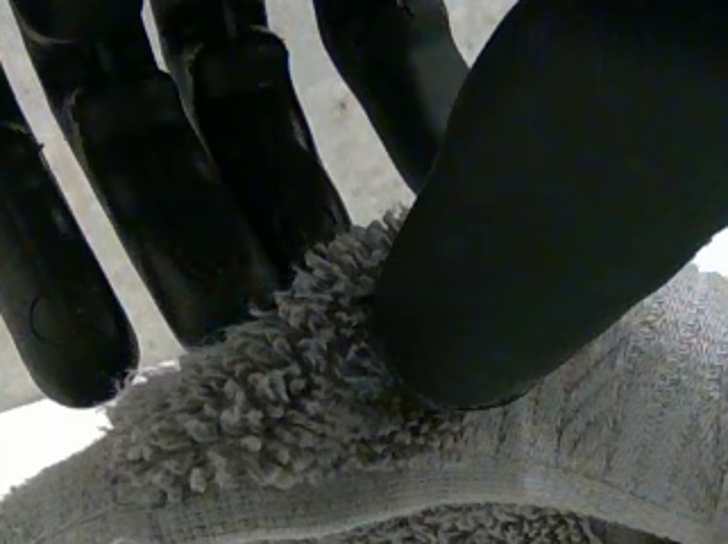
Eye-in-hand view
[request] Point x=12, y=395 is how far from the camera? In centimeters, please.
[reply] 60.5
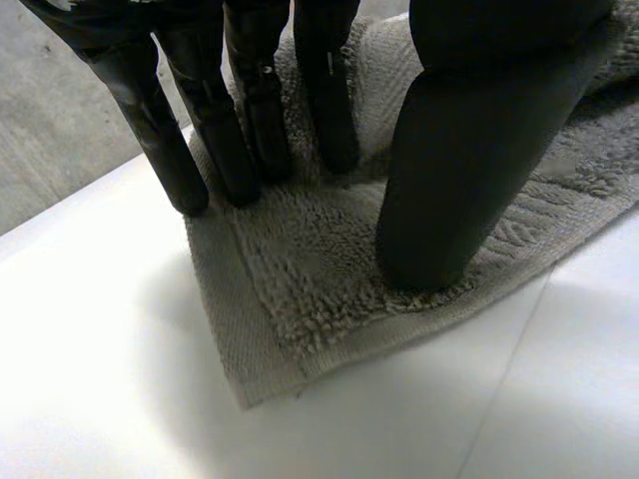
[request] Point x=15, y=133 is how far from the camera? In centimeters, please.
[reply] 44.5
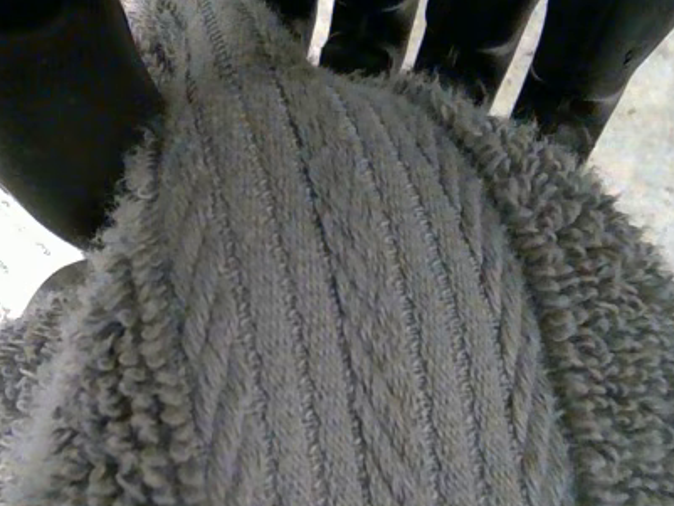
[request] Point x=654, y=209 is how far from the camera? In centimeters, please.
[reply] 63.5
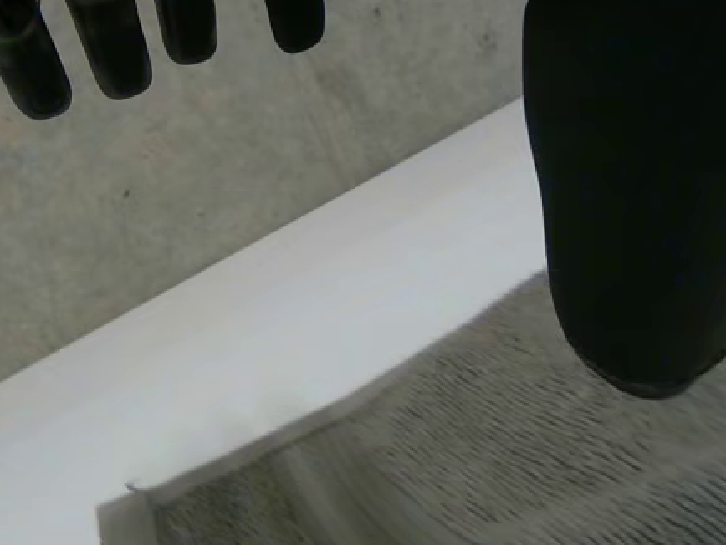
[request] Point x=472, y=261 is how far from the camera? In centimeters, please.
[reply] 40.3
